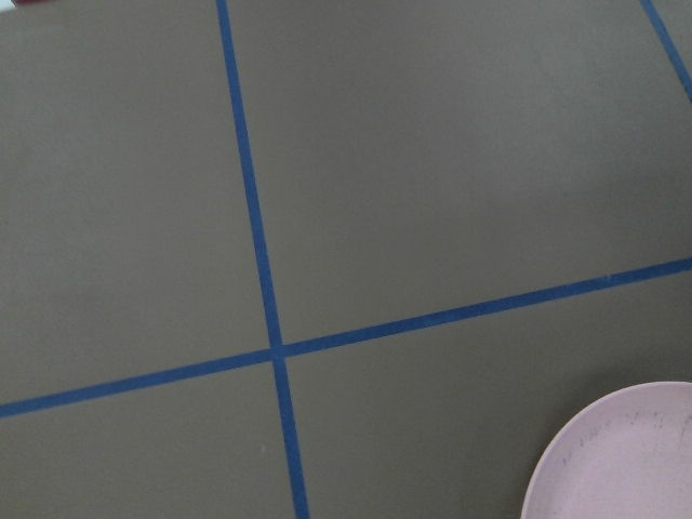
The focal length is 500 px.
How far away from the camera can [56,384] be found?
39.2cm

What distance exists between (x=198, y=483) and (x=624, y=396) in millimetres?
312

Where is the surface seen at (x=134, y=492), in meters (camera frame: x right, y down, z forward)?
(-0.155, 0.169, 0.368)

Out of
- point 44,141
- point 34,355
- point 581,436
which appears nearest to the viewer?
point 581,436

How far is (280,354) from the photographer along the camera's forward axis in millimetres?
393

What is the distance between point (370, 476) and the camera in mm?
366

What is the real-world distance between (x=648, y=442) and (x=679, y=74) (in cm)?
32.5

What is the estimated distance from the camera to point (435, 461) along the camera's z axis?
36.7 cm

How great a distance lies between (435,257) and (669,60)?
292mm

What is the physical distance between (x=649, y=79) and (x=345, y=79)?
27.4 cm

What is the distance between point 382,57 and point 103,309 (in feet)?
1.08

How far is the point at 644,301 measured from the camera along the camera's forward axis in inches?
15.56

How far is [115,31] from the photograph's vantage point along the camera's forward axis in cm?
48.6

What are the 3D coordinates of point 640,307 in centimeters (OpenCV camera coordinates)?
(23.1, 3.5, 39.4)

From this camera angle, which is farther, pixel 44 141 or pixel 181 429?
pixel 44 141

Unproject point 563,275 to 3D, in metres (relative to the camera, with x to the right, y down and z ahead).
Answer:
(0.174, 0.010, 0.403)

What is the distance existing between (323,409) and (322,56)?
31.6cm

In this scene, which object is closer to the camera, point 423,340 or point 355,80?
point 423,340

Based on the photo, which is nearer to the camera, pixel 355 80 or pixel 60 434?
pixel 60 434

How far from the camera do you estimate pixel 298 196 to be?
1.413 feet

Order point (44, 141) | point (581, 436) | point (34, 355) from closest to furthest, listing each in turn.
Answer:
point (581, 436)
point (34, 355)
point (44, 141)

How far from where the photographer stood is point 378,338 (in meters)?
0.39

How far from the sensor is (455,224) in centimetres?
41.9
